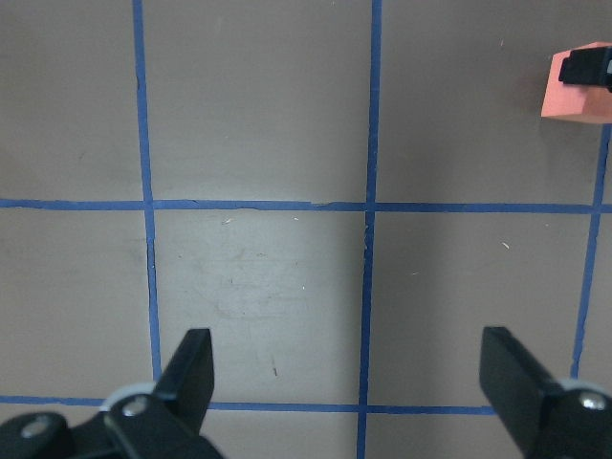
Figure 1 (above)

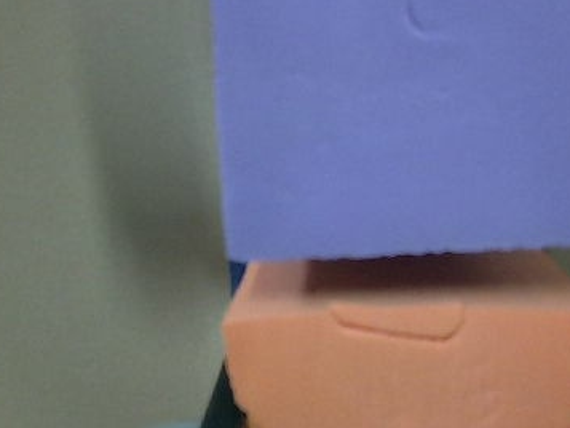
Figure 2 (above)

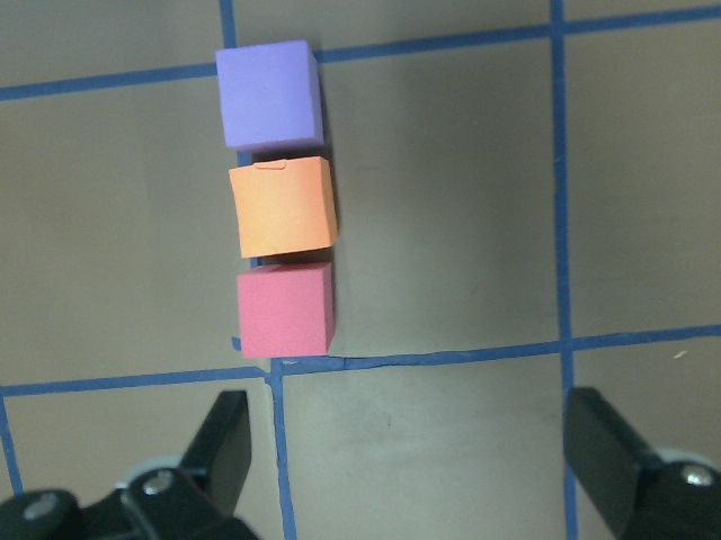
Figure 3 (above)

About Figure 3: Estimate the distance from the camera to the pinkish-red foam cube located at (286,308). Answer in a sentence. The distance between the lens and the pinkish-red foam cube located at (286,308) is 36.0 cm.
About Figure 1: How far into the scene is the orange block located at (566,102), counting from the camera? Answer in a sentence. The orange block located at (566,102) sits 40.4 cm from the camera.
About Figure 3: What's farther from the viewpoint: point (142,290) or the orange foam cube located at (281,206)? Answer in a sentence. Checking point (142,290) against the orange foam cube located at (281,206), the farther from the camera turns out to be point (142,290).
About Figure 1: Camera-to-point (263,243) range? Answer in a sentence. The depth of point (263,243) is 49.2 cm.
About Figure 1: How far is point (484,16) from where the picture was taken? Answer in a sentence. From where the picture was taken, point (484,16) is about 44.3 cm away.
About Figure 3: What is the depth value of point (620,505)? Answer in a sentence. The image puts point (620,505) at a depth of 10.8 cm.
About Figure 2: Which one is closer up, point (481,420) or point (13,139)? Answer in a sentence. Of point (13,139) and point (481,420), the one nearer the lens is point (481,420).
